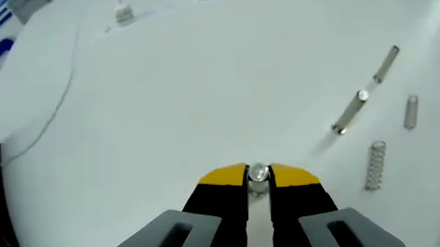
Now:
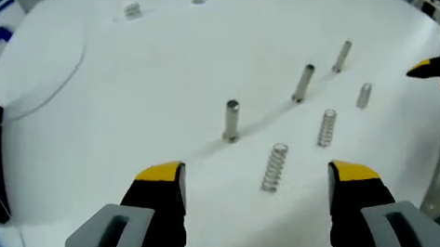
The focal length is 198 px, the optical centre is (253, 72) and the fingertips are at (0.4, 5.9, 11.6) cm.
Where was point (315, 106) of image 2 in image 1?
[357, 133]
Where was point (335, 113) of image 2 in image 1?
[384, 145]
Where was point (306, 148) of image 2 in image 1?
[352, 194]
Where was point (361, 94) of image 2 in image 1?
[407, 109]
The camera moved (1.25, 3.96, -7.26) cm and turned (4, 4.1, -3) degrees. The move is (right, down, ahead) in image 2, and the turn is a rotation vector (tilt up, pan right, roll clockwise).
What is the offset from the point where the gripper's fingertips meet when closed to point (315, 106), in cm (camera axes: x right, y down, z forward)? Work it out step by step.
Match in image 1: (357, 133)
Lens distortion: too large to triangulate
Depth by eye ≈ 25.9 cm
Right of the camera ≈ 8.6 cm
Down from the camera ≈ 4.7 cm
From the fingertips = (right, down, depth) − fingertips = (8.6, 4.7, 25.9) − (0.4, 5.9, 11.6) = (8.2, -1.2, 14.3) cm
Between the fingers? no
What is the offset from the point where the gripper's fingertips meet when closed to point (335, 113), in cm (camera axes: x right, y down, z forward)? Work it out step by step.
Match in image 1: (384, 145)
Lens distortion: too large to triangulate
Depth by eye ≈ 23.9 cm
Right of the camera ≈ 10.7 cm
Down from the camera ≈ 5.4 cm
From the fingertips = (right, down, depth) − fingertips = (10.7, 5.4, 23.9) − (0.4, 5.9, 11.6) = (10.3, -0.5, 12.3) cm
Between the fingers? no
